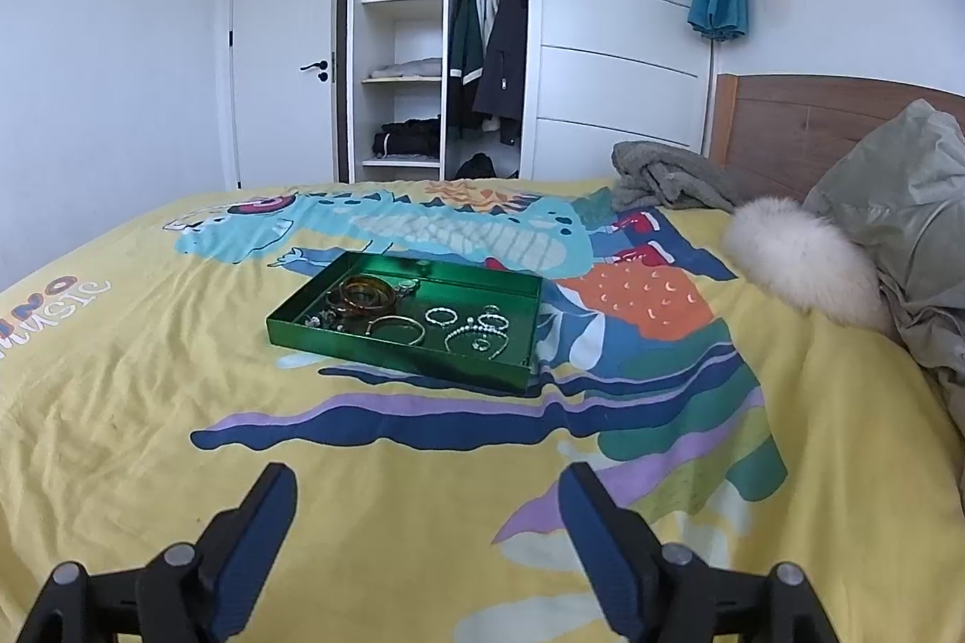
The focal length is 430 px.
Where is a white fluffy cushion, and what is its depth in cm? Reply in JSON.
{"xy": [786, 249], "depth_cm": 37.5}
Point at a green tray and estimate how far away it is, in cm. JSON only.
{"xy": [467, 287], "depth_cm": 60.6}
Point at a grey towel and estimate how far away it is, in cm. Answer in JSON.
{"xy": [658, 174], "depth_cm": 76.4}
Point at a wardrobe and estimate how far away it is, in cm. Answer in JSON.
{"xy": [618, 66], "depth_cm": 123.1}
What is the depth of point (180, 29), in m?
1.621
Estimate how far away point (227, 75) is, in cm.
203.1
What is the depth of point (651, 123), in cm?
131.5
